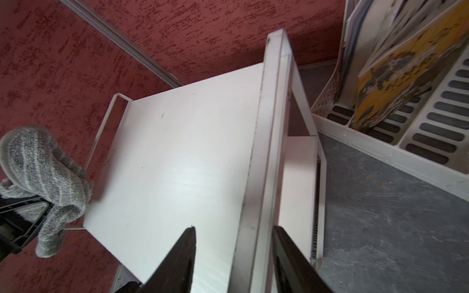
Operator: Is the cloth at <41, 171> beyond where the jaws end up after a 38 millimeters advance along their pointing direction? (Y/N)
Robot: Y
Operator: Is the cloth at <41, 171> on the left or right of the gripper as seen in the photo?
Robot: left
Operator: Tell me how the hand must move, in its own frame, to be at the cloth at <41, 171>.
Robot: left by 222 millimeters, down by 25 millimeters, forward by 92 millimeters
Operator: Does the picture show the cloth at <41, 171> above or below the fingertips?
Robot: above
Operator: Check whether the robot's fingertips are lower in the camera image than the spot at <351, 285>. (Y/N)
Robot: N
